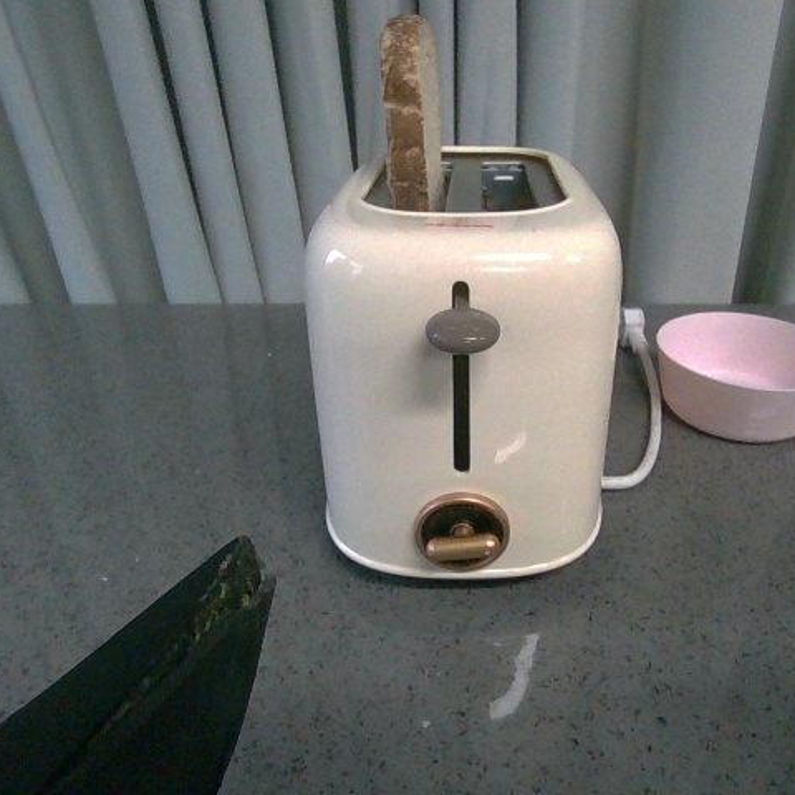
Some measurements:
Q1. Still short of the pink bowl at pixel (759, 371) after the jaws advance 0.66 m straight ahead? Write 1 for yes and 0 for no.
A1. 0

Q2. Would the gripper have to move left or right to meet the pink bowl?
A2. right

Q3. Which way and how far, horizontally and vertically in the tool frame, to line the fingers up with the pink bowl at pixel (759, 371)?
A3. 0.203 m right / 0.146 m down

